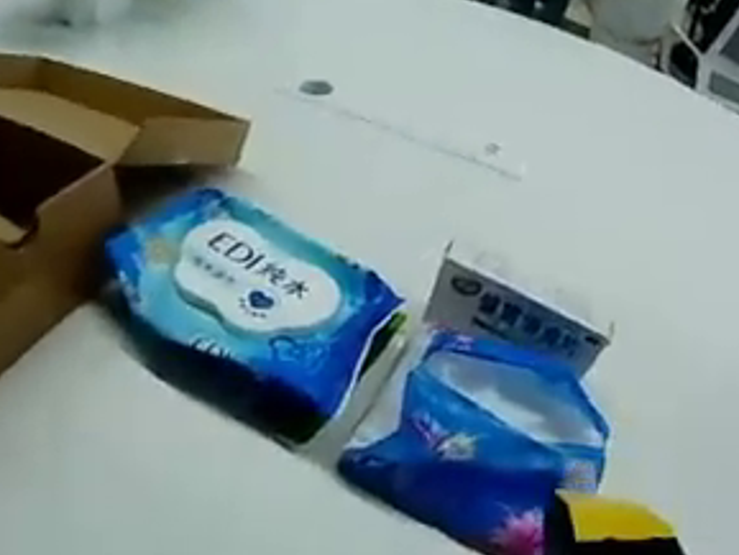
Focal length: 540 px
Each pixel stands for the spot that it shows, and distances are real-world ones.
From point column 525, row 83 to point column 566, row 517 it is 27.8 inches.
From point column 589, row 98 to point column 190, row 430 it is 27.3 inches.
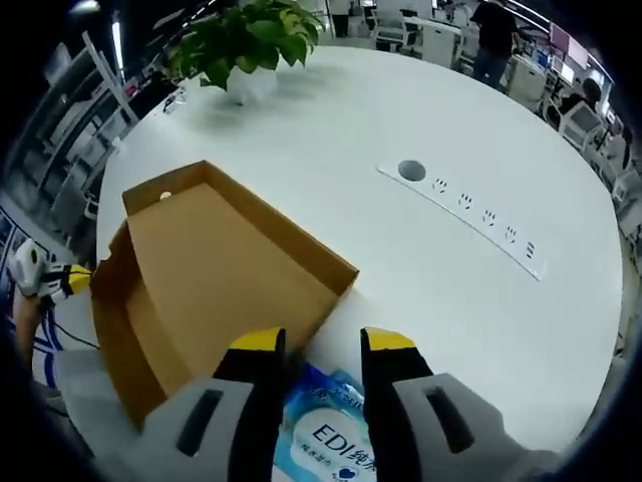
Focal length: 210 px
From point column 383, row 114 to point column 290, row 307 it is 14.4 inches.
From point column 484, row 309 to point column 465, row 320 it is 1.1 inches.
